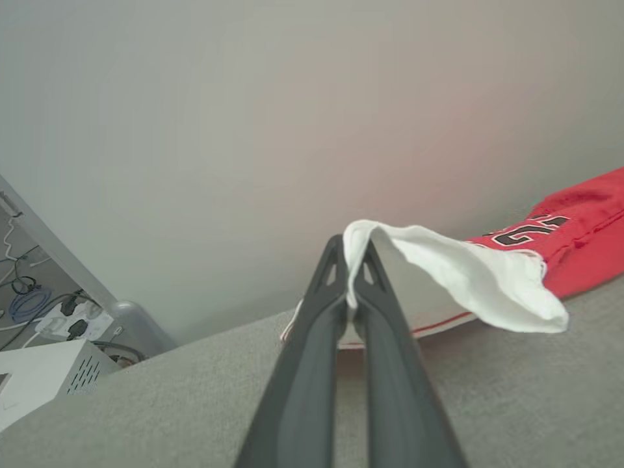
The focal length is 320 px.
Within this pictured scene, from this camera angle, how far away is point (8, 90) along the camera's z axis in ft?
1.004

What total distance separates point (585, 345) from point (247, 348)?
0.776 ft

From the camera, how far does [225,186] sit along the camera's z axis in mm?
404

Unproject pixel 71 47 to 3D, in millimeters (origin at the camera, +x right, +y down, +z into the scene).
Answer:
(-221, -171, 292)

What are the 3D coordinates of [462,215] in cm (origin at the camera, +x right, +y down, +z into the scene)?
(23.8, -3.0, 48.4)

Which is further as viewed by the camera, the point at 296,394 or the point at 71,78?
the point at 71,78

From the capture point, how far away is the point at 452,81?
35.5 cm

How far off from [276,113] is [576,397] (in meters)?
0.350

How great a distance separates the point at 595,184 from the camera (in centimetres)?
25.8

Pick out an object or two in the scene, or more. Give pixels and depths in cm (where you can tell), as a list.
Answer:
- pale wall (246, 130): 36.2 cm
- white box (17, 383): 53.9 cm
- white sleeve (473, 280)

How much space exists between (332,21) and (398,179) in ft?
0.690

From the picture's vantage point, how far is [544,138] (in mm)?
420

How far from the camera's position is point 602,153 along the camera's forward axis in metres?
0.449

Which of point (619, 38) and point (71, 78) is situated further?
point (619, 38)

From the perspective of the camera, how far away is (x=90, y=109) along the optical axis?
1.074 ft

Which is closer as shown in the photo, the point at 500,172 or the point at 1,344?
the point at 500,172

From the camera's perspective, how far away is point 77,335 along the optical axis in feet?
2.595

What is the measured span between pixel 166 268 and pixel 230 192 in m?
0.160
